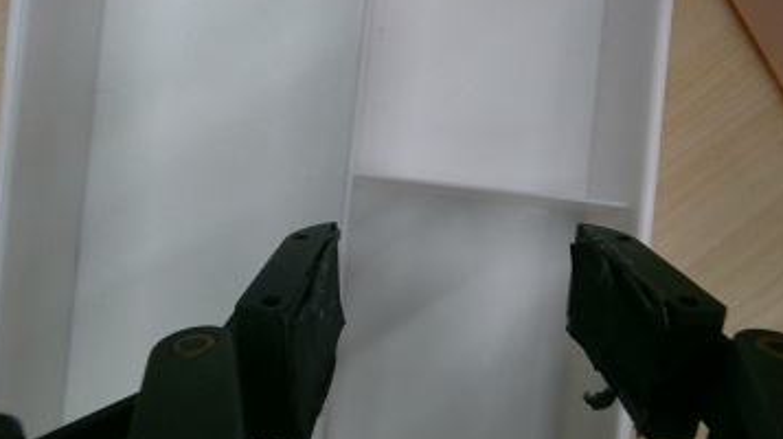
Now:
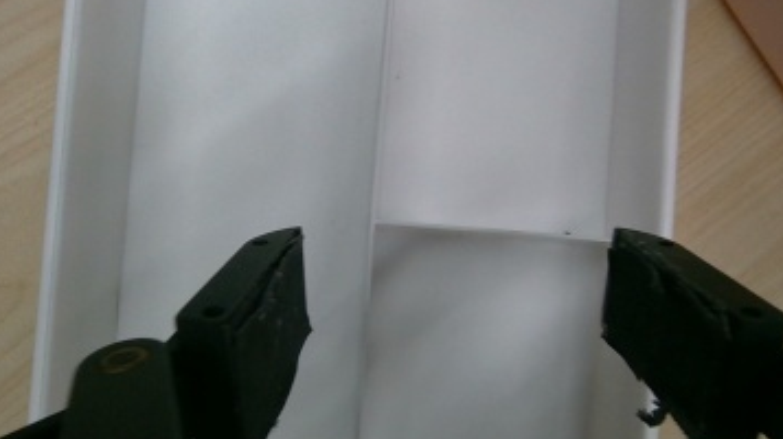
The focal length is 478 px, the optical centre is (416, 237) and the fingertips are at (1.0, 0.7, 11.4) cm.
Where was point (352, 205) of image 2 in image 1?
[329, 157]
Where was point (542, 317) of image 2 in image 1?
[521, 289]
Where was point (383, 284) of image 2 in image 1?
[357, 244]
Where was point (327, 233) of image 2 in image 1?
[304, 192]
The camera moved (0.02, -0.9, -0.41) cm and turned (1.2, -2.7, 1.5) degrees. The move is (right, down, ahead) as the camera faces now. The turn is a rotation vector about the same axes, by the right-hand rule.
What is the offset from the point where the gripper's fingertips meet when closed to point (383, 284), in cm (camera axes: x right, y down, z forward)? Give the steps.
Same point in image 1: (357, 244)
Lens distortion: small
Corrected for the turn = (357, 244) rotated by (-1.2, 2.7, -1.5) degrees = (380, 255)
Parallax in y = 255 − 284 = -29 px
Pixels from centre = 255 − 237 = 18 px
Depth = (focal length × move down − pixels from centre × move ahead) / parallax = (478 × (-0.9) − 18 × (-0.41)) / (-29) = (-430.2 − (-7.38)) / (-29) = -422.82 / (-29) = 14.6 cm
Right of the camera = (x − centre x) × depth / focal length = (383 − 416) × 14.6 / 478 = -1.0 cm
Down from the camera = (y − centre y) × depth / focal length = (284 − 237) × 14.6 / 478 = 1.4 cm
Offset = (right, down, depth) − fingertips = (-1.0, 1.4, 14.6) − (1.0, 0.7, 11.4) = (-2.0, 0.7, 3.2) cm
Would closing now pinch that exact spot? no
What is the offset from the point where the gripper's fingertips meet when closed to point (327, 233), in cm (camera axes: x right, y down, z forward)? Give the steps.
Same point in image 1: (304, 192)
Lens distortion: small
Corrected for the turn = (304, 192) rotated by (-1.2, 2.7, -1.5) degrees = (327, 205)
Parallax in y = 205 − 233 = -28 px
Pixels from centre = 205 − 237 = -32 px
Depth = (focal length × move down − pixels from centre × move ahead) / parallax = (478 × (-0.9) − (-32) × (-0.41)) / (-28) = (-430.2 − 13.12) / (-28) = -443.32 / (-28) = 15.8 cm
Right of the camera = (x − centre x) × depth / focal length = (327 − 416) × 15.8 / 478 = -2.9 cm
Down from the camera = (y − centre y) × depth / focal length = (233 − 237) × 15.8 / 478 = -0.1 cm
Offset = (right, down, depth) − fingertips = (-2.9, -0.1, 15.8) − (1.0, 0.7, 11.4) = (-3.9, -0.8, 4.4) cm
Would closing now pinch that exact spot? no
